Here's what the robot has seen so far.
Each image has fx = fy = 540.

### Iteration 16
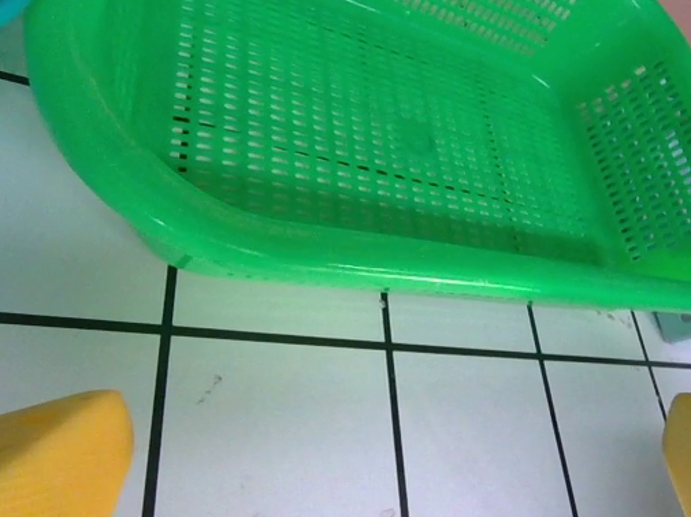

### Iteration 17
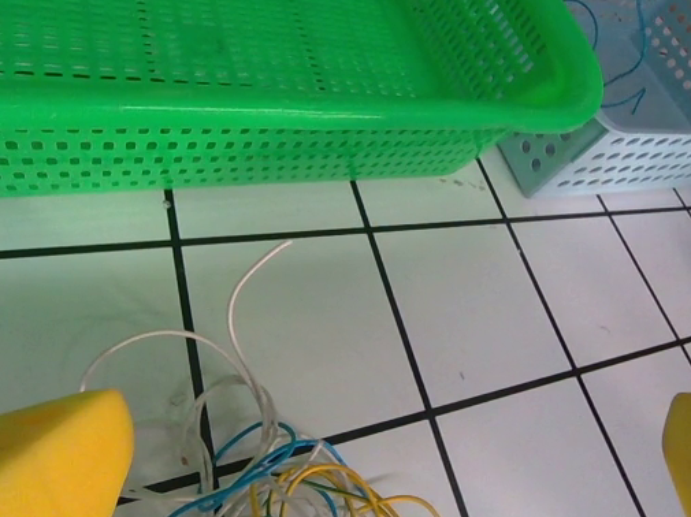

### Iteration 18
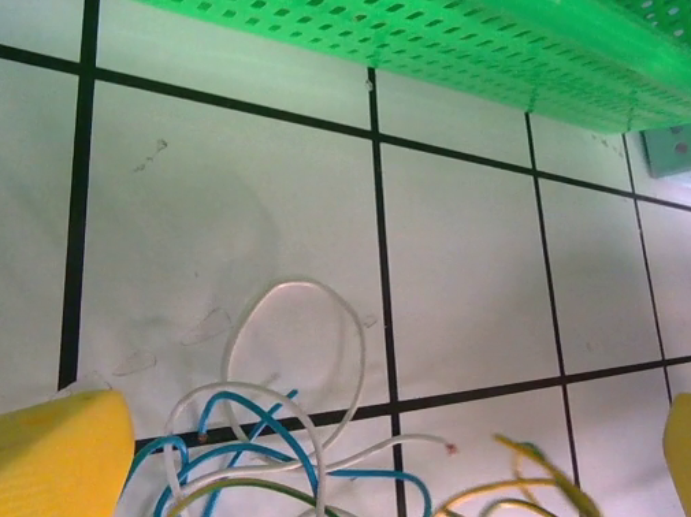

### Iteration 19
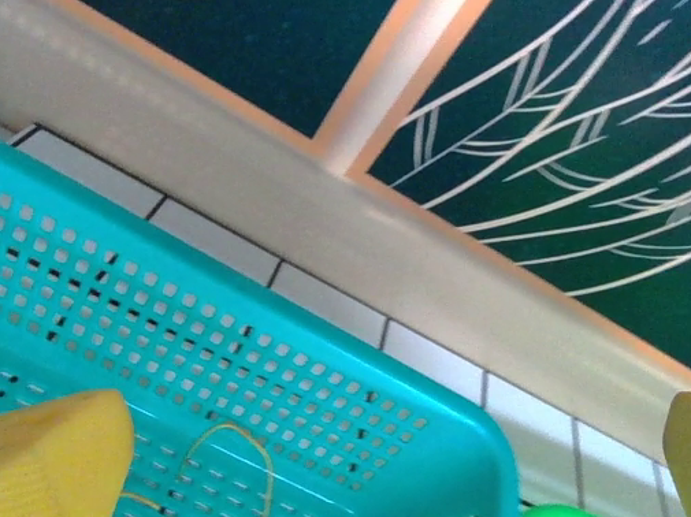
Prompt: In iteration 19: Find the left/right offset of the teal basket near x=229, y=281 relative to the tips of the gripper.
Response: left 3.1 inches

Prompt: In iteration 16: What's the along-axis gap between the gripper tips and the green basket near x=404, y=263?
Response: 2.5 inches

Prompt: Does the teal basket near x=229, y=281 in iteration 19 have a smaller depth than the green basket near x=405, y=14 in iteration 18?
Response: no

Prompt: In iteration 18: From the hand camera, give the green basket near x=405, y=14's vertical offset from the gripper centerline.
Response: up 2.3 inches

